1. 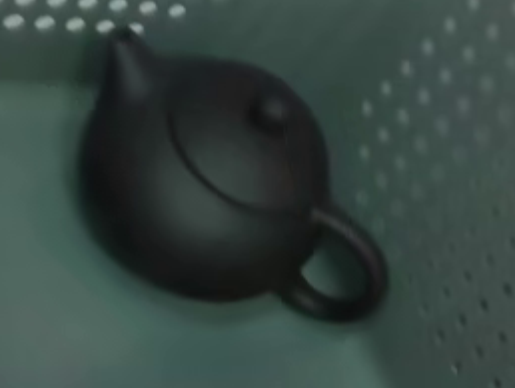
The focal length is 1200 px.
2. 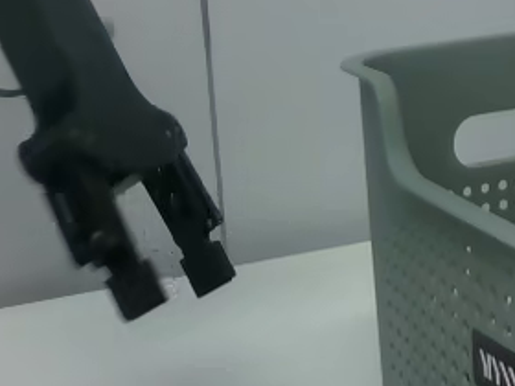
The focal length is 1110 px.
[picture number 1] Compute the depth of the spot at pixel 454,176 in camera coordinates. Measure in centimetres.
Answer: Around 36.2 centimeters
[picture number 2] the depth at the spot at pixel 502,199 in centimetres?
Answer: Around 57.3 centimeters
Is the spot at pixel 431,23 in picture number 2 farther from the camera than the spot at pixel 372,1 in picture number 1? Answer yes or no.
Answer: Yes
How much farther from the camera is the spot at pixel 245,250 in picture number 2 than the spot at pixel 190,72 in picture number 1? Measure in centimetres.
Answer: 53.2 centimeters
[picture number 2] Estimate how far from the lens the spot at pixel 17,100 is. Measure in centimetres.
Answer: Around 80.1 centimeters
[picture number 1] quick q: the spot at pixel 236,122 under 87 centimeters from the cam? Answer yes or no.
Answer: Yes
